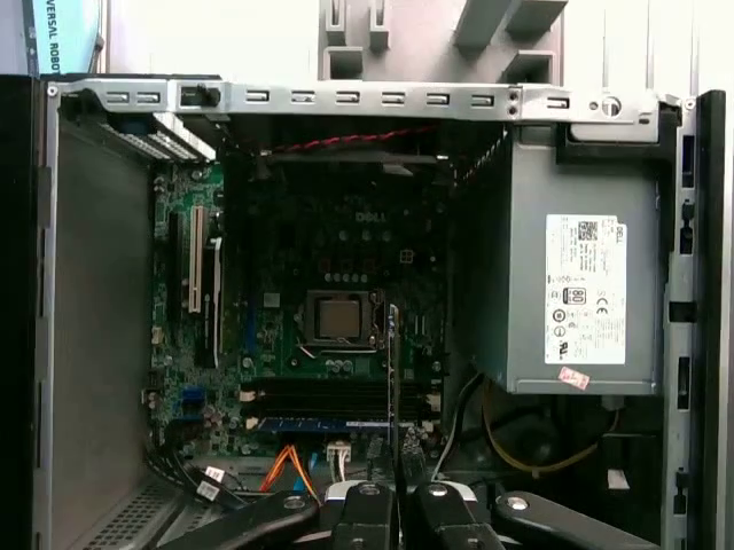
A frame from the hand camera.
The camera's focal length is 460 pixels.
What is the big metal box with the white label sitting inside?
an open computer case
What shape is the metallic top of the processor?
roughly square
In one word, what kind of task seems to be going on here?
assembly
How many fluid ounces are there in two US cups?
16 fluid ounces
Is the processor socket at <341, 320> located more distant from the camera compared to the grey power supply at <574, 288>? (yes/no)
Yes.
